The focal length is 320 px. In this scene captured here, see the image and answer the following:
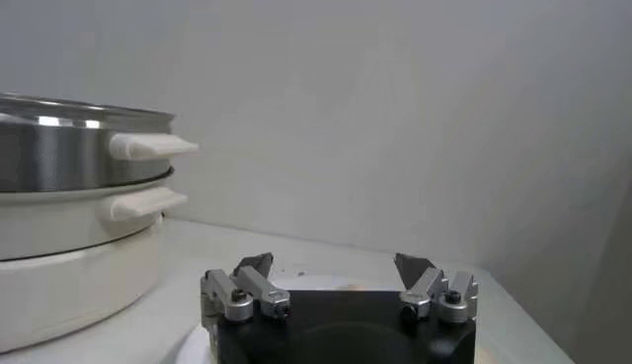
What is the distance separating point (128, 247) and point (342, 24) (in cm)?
47.6

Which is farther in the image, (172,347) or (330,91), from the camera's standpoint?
(330,91)

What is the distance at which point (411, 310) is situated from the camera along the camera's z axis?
0.149 m

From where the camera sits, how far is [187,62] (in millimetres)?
636

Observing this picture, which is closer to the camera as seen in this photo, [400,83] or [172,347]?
[172,347]

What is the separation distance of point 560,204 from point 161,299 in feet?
2.073

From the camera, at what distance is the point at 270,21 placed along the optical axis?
1.944 ft

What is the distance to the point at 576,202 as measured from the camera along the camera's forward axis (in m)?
0.541

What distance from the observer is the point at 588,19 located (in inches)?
19.61

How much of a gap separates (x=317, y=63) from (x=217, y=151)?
257 mm

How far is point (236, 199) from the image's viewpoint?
25.50 inches

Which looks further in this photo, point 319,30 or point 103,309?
point 319,30

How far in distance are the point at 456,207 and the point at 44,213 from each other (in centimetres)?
56.4

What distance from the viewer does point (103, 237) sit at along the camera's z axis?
12.19 inches

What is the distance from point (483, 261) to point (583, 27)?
1.342 ft

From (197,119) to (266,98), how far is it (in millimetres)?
151

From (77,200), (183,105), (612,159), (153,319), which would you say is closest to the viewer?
(77,200)

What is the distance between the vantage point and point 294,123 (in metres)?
0.604

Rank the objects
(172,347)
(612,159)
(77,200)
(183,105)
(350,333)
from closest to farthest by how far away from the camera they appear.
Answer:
(350,333) → (77,200) → (172,347) → (612,159) → (183,105)

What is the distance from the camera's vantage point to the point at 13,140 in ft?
0.807

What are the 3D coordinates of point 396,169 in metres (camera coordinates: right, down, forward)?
(0.138, -0.025, 0.581)

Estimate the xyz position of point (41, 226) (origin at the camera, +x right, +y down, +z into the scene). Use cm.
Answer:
(-23.5, 3.6, 27.1)

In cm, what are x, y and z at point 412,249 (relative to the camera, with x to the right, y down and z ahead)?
(17.2, 12.3, 60.1)
